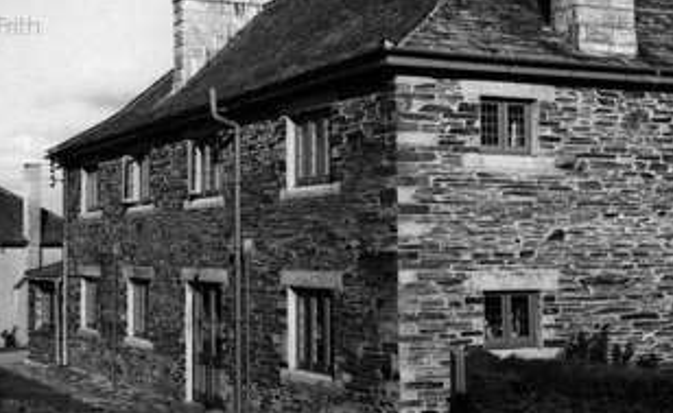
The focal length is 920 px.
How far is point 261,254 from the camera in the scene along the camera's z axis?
14762 mm

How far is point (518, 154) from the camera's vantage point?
12668 mm

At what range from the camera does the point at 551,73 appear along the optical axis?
12.6 meters

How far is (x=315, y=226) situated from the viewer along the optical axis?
43.9 ft

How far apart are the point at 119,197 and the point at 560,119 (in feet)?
37.1

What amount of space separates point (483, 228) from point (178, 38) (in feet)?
35.6

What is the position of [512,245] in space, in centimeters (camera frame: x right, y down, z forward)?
(233, 52, 1254)

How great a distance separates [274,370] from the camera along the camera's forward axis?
14.4 meters

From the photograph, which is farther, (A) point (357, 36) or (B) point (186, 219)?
(B) point (186, 219)

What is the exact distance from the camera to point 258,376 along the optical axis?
1482cm

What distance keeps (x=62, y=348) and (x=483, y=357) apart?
16.0m

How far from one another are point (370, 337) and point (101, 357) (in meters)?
11.3

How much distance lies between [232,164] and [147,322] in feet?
17.4

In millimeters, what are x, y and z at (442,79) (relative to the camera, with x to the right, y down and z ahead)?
(1366, -1646, 12156)

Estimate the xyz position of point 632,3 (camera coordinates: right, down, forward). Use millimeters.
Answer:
(4177, -2880, 13469)

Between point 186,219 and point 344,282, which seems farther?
point 186,219

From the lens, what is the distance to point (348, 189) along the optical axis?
1273 cm

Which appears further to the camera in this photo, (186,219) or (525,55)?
(186,219)

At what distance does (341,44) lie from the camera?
1362 cm

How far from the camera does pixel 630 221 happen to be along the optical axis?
528 inches

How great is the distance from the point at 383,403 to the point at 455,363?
105cm
